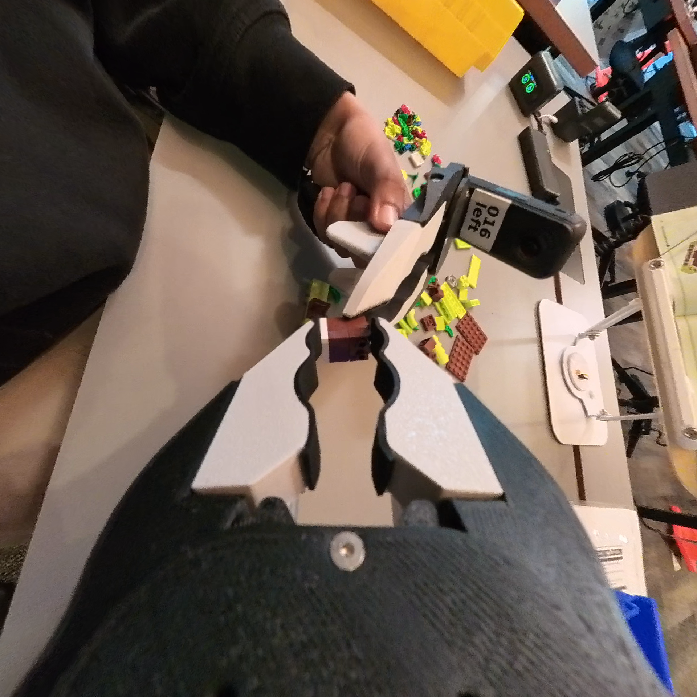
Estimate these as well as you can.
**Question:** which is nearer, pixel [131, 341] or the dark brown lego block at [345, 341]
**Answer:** dark brown lego block at [345, 341]

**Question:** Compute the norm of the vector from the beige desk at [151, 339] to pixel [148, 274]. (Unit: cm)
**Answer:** 4.8

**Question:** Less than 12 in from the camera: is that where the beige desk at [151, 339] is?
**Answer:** Yes.

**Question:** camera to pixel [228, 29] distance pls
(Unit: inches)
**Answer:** 7.7

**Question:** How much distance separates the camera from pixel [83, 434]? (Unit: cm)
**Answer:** 17.7

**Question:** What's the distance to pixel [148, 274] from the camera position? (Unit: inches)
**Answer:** 8.3

